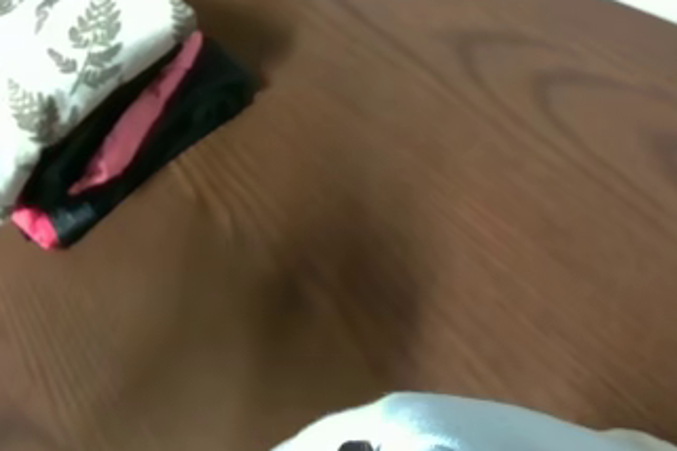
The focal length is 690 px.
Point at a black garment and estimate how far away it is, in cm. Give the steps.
Pixel: (214, 95)
Endpoints: (55, 228), (235, 63)
Apparent span = √((235 − 55)² + (228 − 63)²) = 244 px
Real span ≈ 20.5 cm
Depth = focal length × real span / apparent span = 690 × 20.5 / 244 = 58.0 cm
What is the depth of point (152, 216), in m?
0.56
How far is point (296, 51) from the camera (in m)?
0.62
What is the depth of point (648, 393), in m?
0.38
